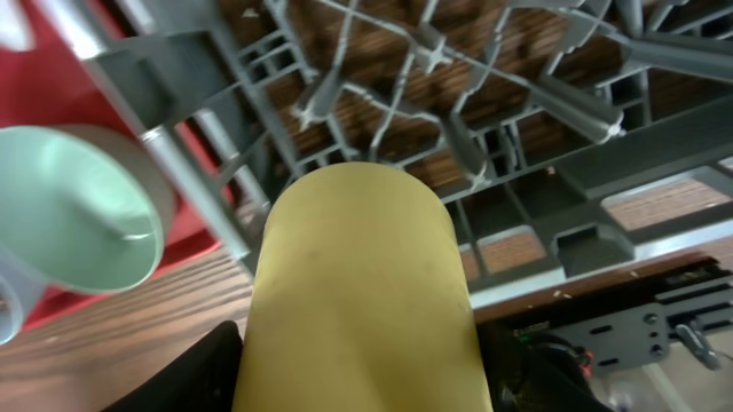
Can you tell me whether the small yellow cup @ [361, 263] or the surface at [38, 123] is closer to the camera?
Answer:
The small yellow cup @ [361, 263]
